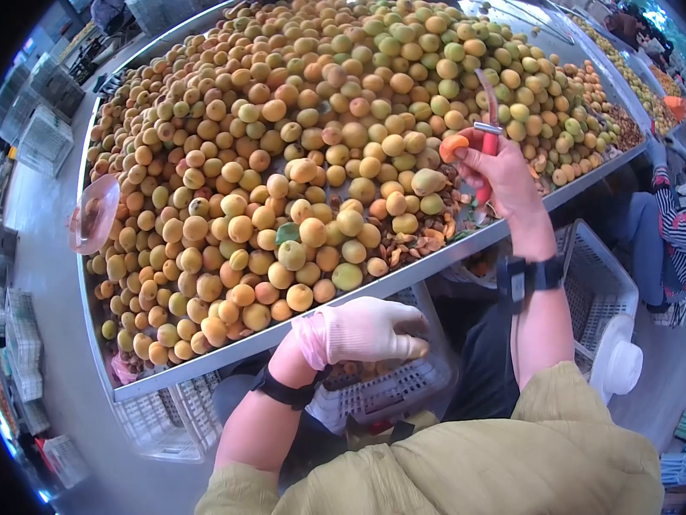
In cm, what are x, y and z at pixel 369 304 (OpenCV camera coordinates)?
(2.8, 5.1, 28.1)

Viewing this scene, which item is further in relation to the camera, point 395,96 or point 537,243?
point 395,96

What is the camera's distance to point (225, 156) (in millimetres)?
405

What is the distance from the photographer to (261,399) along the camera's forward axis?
0.793 feet

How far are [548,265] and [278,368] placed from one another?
322mm

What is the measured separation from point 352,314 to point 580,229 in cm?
77.8

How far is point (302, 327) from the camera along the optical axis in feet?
0.834

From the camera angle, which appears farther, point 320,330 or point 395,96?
point 395,96

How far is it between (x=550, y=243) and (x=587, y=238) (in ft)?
2.135

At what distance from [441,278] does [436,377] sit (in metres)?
0.298

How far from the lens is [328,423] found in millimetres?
541

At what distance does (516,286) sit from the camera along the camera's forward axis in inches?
9.65

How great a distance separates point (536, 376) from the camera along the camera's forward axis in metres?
0.239

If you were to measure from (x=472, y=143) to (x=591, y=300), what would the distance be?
112.1 cm

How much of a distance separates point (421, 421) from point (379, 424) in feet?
0.300

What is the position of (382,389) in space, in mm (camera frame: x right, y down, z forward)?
(99, 347, 627)

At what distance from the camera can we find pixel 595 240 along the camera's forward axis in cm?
57.3

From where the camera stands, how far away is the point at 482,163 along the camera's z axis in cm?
25.2

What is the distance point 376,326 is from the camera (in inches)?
10.29

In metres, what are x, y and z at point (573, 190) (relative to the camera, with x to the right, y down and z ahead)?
(0.478, -0.145, 0.381)
